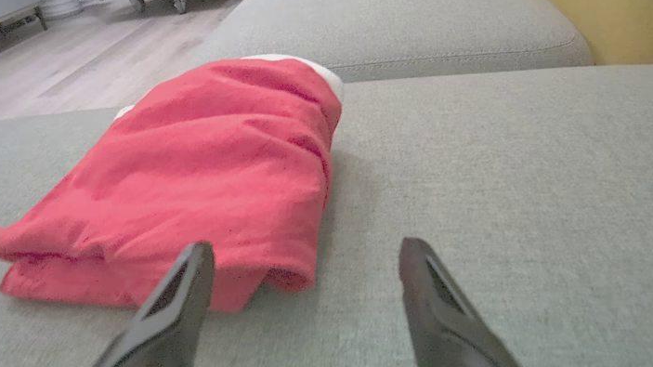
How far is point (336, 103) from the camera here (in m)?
0.249

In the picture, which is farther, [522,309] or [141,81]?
[141,81]

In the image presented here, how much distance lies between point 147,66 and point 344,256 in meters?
1.898

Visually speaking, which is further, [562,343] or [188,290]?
[562,343]

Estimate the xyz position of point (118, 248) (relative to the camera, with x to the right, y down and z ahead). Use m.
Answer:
(-0.081, 0.025, 0.172)

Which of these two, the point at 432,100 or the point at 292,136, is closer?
the point at 292,136

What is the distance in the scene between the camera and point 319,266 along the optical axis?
212 mm

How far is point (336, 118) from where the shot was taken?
0.821 feet

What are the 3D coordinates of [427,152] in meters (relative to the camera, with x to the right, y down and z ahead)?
(0.061, -0.018, 0.286)

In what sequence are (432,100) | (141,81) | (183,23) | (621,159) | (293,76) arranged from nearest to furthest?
(293,76)
(621,159)
(432,100)
(141,81)
(183,23)

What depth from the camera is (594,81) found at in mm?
372

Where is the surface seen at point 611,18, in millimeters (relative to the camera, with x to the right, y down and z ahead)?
(347, -201, 586)

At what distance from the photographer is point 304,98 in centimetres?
23.6

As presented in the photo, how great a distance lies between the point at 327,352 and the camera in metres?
0.174

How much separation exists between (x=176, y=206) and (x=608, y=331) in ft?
0.574

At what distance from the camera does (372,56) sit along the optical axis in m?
0.593

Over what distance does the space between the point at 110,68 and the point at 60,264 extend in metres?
1.971

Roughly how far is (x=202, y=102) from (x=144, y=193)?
0.058 metres

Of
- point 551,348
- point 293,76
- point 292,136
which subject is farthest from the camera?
point 293,76

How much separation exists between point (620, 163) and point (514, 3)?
48.2 centimetres

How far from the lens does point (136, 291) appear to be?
17.3 centimetres

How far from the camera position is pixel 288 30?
66.0 centimetres

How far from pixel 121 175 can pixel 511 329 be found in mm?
189
